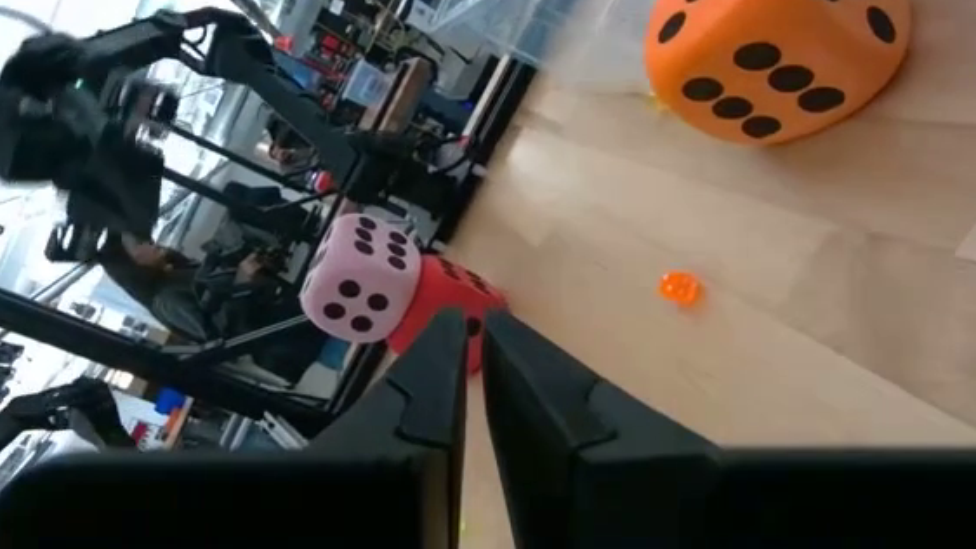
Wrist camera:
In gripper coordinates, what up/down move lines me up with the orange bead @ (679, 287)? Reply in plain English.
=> The up/down move of the end effector in its own frame that lines it up with the orange bead @ (679, 287) is 0.072 m down.
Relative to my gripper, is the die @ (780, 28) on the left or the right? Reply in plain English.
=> Relative to the end effector, the die @ (780, 28) falls on the right.
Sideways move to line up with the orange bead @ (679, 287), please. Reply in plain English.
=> I need to move sideways to line up with the orange bead @ (679, 287), and the move is 0.121 m right.
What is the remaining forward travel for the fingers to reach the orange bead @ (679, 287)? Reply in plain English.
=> The remaining forward travel before the fingers are even with the orange bead @ (679, 287) is 0.167 m.
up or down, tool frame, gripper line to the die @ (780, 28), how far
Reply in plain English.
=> On the wrist cam picture, the die @ (780, 28) is away from where the fingers aim, vertically, by 0.055 m up.
